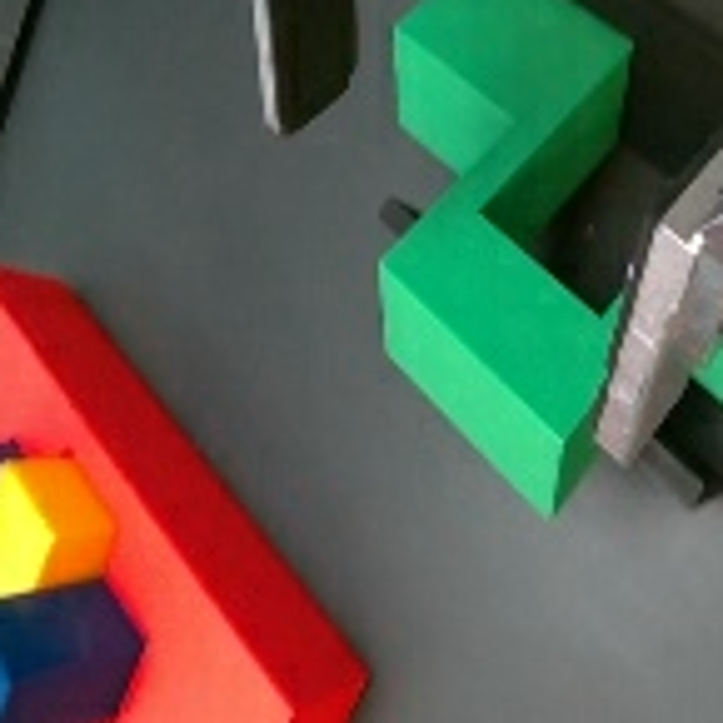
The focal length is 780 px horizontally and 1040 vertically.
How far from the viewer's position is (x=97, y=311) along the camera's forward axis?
0.41m

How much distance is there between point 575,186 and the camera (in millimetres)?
254

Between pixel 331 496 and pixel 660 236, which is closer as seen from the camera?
pixel 660 236

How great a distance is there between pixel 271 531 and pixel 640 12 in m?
0.21

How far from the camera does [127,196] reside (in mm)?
398

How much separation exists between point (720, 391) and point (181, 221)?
0.25 meters

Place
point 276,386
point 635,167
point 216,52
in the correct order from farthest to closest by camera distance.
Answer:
point 216,52
point 276,386
point 635,167

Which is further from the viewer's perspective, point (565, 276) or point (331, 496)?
point (331, 496)

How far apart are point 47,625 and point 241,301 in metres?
0.13

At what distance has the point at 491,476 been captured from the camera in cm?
28.7

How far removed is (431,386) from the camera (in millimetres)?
219

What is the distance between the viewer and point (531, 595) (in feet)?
0.91

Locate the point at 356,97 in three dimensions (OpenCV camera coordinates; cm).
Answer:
(-0.2, -8.2, 32.8)

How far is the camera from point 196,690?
0.940 ft

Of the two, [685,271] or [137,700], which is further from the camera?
[137,700]

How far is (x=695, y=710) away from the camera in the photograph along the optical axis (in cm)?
24.5

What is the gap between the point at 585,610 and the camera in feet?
0.87

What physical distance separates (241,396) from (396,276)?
0.534 feet

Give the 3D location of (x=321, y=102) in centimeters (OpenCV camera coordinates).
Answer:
(-0.9, -4.3, 17.7)

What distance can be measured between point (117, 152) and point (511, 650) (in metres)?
0.27

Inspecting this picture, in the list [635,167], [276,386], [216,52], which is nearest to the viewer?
[635,167]

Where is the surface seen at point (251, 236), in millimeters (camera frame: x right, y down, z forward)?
(-49, -42, 354)

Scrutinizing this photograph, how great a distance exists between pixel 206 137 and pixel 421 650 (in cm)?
20.2
